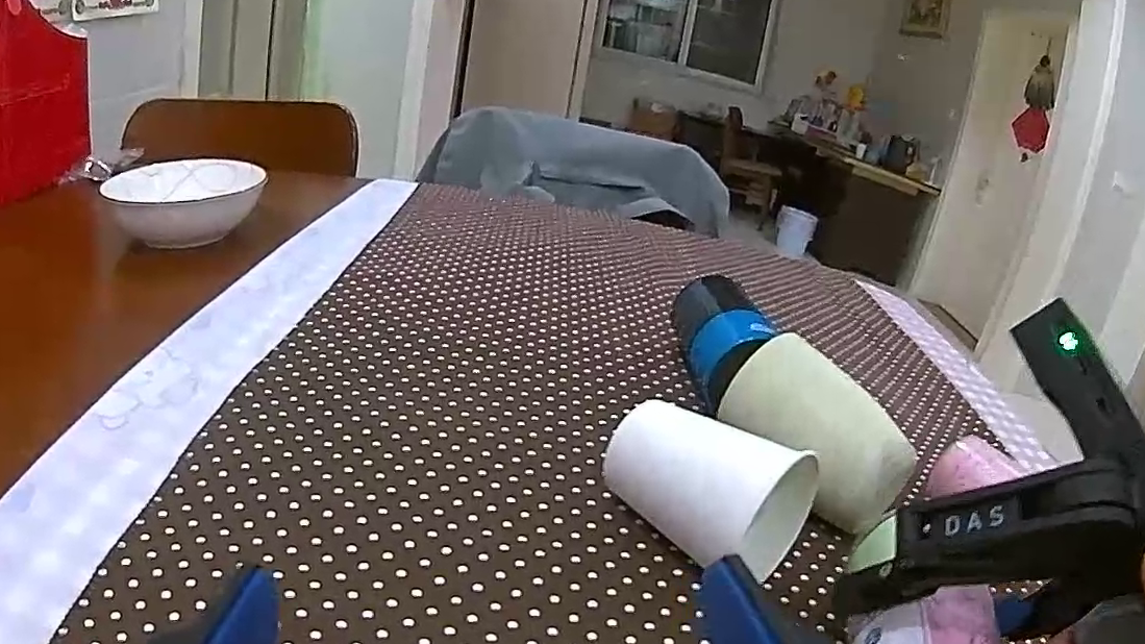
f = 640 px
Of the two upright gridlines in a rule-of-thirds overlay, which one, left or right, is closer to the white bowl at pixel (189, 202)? left
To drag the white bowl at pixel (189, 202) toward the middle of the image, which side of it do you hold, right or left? right
